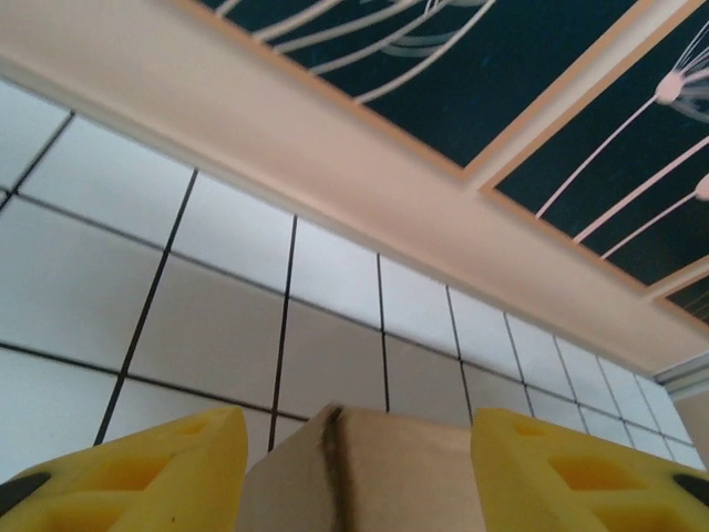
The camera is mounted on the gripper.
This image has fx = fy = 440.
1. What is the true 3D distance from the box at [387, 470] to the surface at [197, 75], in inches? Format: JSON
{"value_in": 13.9}
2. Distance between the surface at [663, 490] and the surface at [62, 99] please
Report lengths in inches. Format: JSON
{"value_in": 17.0}
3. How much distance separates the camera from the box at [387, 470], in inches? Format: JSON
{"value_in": 5.2}
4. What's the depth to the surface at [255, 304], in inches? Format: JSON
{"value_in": 13.5}
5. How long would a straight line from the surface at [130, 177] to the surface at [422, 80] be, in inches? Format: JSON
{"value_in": 9.9}
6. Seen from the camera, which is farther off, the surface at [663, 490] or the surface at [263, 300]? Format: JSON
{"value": "surface at [263, 300]"}
